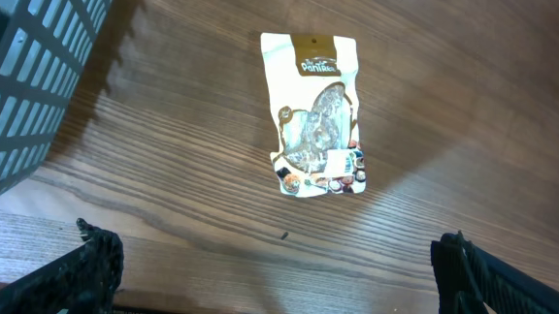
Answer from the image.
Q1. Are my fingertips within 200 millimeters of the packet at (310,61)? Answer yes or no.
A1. No.

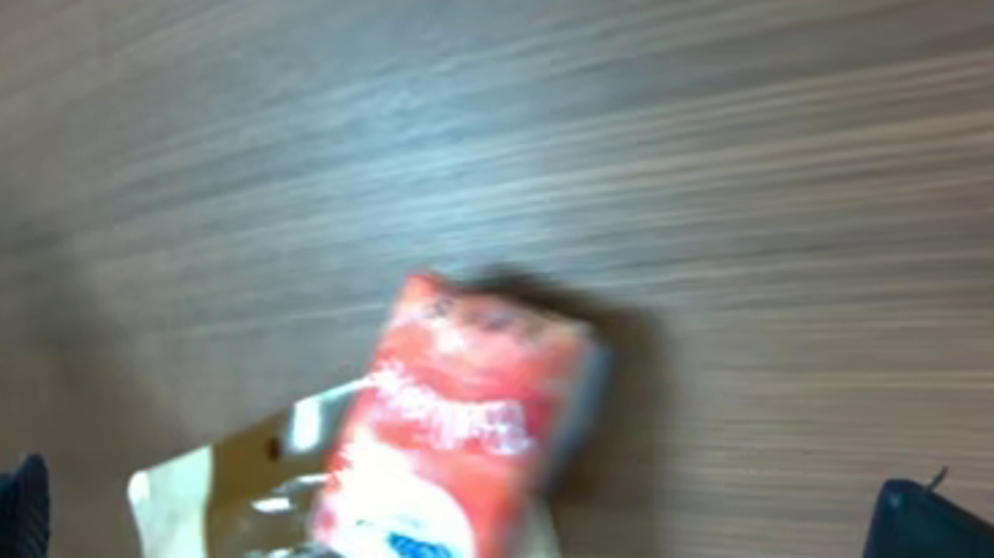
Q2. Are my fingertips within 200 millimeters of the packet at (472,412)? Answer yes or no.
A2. Yes.

